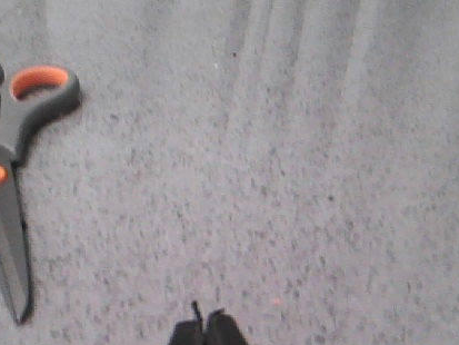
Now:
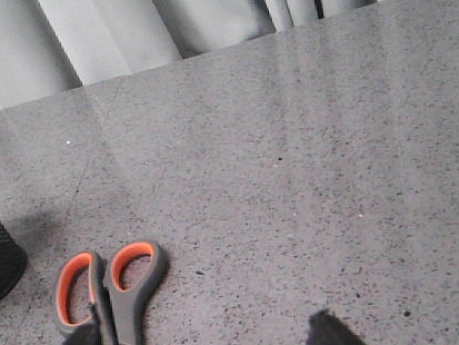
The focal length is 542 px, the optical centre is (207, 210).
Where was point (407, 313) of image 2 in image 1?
[331, 197]
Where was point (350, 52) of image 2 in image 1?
[330, 2]
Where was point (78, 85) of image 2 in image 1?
out of view
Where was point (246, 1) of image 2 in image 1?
out of view
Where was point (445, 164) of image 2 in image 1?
[400, 99]
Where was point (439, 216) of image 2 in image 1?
[384, 134]
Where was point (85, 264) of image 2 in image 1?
out of view
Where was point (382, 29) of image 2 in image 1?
out of view
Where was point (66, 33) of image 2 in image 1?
out of view
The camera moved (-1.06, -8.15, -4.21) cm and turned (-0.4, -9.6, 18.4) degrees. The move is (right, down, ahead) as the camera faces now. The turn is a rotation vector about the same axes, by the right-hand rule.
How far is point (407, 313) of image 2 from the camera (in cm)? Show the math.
In image 1: (331, 197)
Lens distortion: small
Without the rotation = (331, 197) rotated by (0.4, 9.6, -18.4) degrees = (418, 137)
Disparity in y = 137 - 313 = -176 px
Pixels from centre = 137 - 210 = -73 px
Depth = (focal length * move down - pixels from centre * move ahead) / disparity = (542 * (-8.15) - (-73) * (-4.21)) / (-176) = (-4417.3 - 307.33) / (-176) = -4724.63 / (-176) = 26.8 cm
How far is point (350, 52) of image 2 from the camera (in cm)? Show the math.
In image 1: (330, 2)
Lens distortion: small
Without the rotation = (330, 2) rotated by (0.4, 9.6, -18.4) degrees = (351, -56)
Disparity in y = -56 - 52 = -108 px
Pixels from centre = -56 - 210 = -266 px
Depth = (focal length * move down - pixels from centre * move ahead) / disparity = (542 * (-8.15) - (-266) * (-4.21)) / (-108) = (-4417.3 - 1119.86) / (-108) = -5537.16 / (-108) = 51.3 cm
